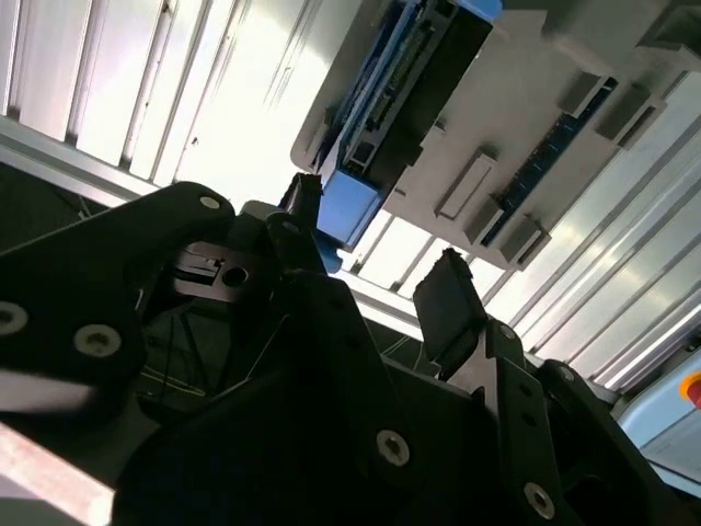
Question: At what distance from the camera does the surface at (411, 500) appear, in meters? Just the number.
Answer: 0.064

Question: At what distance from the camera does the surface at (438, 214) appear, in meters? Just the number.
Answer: 0.331

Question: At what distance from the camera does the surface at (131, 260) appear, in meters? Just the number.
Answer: 0.076

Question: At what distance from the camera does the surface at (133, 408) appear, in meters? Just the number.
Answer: 0.063

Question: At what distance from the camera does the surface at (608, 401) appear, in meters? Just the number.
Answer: 0.460

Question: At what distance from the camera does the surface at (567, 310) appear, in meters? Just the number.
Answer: 0.401

